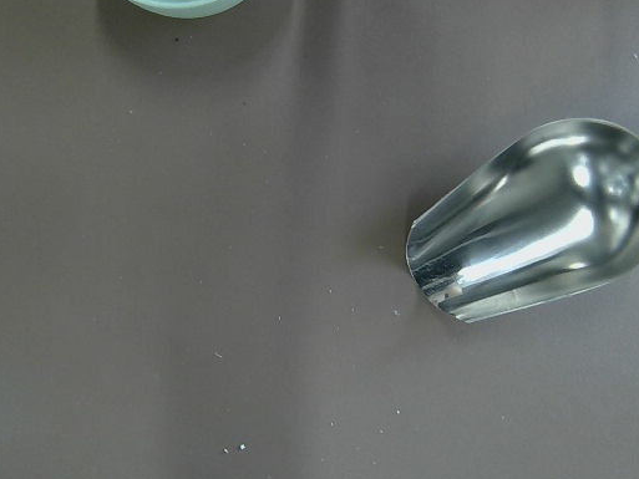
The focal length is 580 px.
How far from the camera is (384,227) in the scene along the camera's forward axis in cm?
37.7

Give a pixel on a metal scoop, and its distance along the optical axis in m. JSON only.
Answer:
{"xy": [539, 224], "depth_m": 0.347}

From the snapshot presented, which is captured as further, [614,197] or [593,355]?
[593,355]

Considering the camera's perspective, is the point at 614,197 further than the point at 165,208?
No

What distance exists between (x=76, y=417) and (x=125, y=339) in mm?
61

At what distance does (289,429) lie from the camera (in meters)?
0.372

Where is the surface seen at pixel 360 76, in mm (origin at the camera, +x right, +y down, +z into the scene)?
(27, -108, 382)

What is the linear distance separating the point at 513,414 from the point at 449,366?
0.162 feet

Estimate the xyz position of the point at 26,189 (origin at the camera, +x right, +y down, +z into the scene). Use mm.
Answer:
(-201, -34, 386)

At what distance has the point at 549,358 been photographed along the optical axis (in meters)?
0.369

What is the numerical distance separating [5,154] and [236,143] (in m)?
0.161

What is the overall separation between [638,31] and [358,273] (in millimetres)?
238

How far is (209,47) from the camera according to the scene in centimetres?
38.7

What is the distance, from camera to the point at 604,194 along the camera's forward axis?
343 millimetres

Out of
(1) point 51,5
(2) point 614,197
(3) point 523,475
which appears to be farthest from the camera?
(1) point 51,5

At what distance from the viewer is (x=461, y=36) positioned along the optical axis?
1.250ft

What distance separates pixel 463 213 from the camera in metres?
0.352

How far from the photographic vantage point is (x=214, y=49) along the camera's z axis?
0.387m
